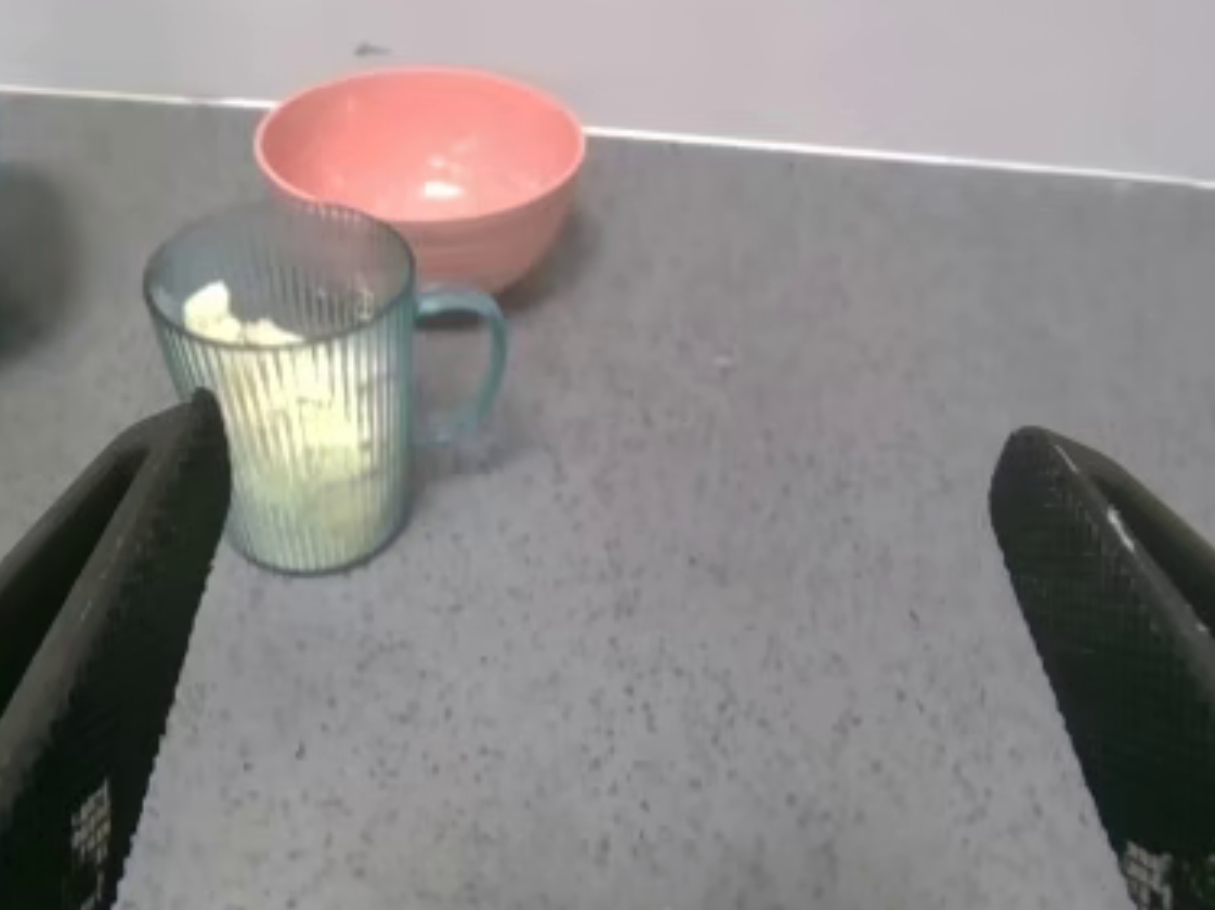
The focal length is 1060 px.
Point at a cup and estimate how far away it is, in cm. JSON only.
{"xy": [287, 307], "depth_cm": 38.4}
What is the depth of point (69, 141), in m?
0.621
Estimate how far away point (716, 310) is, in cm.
51.5
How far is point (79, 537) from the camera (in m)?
0.097
